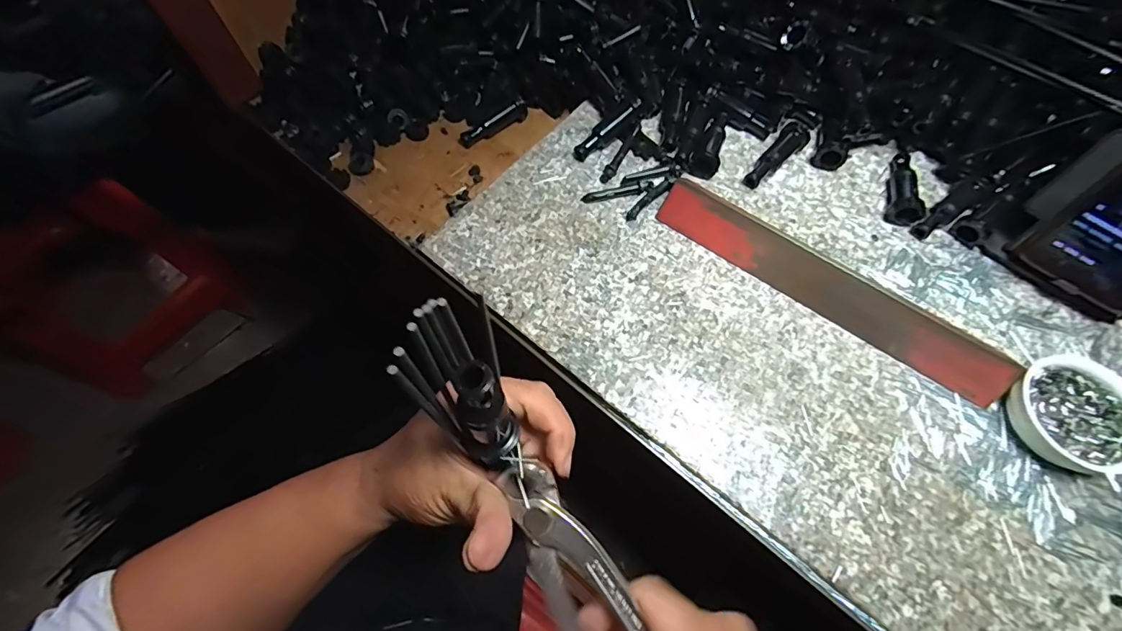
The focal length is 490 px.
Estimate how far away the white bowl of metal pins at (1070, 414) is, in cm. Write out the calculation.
Endpoints: (1069, 354), (1070, 470)
True span ≈ 7.4 cm
Apparent span = √((1070 − 1069)² + (470 − 354)²) = 116 px
Depth = focal length × true span / apparent span = 490 × 7.4 / 116 = 31.3 cm
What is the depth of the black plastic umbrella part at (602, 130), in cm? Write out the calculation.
Endpoints: (578, 160), (640, 101)
True span ≈ 7.2 cm
Apparent span = √((640 − 578)² + (160 − 101)²) = 86 px
Depth = focal length × true span / apparent span = 490 × 7.2 / 86 = 41.0 cm
